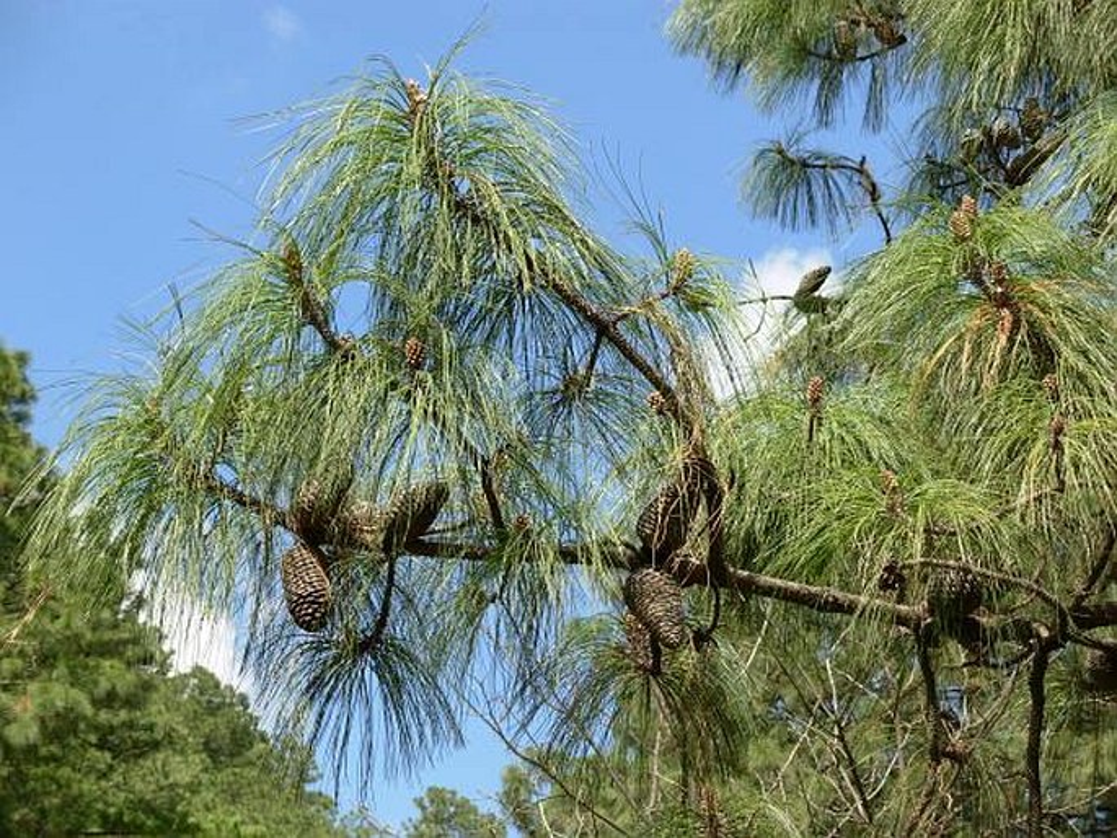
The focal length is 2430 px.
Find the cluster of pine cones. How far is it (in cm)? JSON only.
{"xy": [654, 582], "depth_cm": 238.8}
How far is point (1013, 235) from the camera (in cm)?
247.8
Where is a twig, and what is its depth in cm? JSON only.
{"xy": [382, 613], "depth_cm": 247.8}
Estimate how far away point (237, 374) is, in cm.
225.9
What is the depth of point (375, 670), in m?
2.52
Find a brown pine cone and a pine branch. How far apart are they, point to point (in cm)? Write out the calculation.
Brown pine cone: at (305, 587), depth ≈ 227.9 cm
Pine branch: at (312, 300), depth ≈ 223.7 cm
Difference in the image plane ≈ 26.7 cm
Depth difference = 227.9 - 223.7 = 4.2 cm
Straight-line distance = sqrt(difference in the image plane^2 + depth difference^2) = sqrt(26.7^2 + 4.2^2) = 27.0 cm
